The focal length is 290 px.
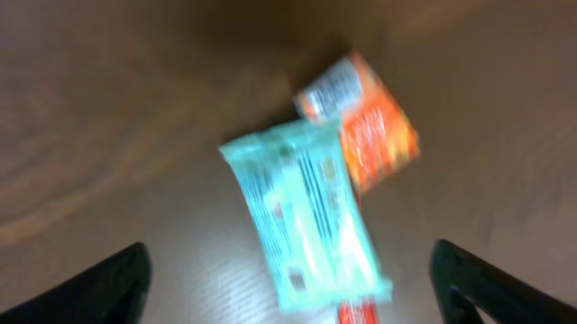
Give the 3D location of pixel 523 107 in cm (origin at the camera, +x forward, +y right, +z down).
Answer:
(22.6, 18.5, -4.1)

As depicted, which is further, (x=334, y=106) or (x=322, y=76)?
(x=322, y=76)

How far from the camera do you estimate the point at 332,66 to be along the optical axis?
216mm

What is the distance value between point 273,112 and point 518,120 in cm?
19.2

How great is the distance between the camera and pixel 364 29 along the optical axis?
21.5cm

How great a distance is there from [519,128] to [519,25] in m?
0.078

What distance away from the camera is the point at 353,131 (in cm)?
18.9

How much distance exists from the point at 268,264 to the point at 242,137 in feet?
0.331

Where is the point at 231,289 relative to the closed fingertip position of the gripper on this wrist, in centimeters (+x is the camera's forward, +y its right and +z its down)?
(13.5, -4.3, 6.7)

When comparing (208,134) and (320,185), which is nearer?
(320,185)

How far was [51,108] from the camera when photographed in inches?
8.24

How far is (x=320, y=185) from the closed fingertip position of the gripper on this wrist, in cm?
9.4

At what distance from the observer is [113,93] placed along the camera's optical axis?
21.0cm

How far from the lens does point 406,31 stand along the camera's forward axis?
216mm

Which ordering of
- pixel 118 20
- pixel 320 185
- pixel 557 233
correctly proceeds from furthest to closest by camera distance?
pixel 557 233 > pixel 118 20 > pixel 320 185

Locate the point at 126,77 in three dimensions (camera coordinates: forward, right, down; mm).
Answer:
(210, -115, -60)

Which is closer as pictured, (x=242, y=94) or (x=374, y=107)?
(x=374, y=107)

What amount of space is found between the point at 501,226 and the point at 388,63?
0.527 feet

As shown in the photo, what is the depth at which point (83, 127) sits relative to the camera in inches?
8.33

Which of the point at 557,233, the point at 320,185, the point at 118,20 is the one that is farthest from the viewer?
the point at 557,233

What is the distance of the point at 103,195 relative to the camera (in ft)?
0.713

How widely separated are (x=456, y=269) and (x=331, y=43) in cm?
18.0

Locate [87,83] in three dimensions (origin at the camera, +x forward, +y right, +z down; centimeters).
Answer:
(20.9, -14.3, -5.6)

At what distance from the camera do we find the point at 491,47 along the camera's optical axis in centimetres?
22.0

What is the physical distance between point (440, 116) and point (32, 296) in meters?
0.342

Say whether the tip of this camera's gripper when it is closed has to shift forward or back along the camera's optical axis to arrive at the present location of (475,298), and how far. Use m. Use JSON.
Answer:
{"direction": "back", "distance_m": 0.025}

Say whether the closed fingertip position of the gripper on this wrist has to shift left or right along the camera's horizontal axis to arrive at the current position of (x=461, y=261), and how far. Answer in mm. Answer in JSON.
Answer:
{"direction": "right", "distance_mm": 47}
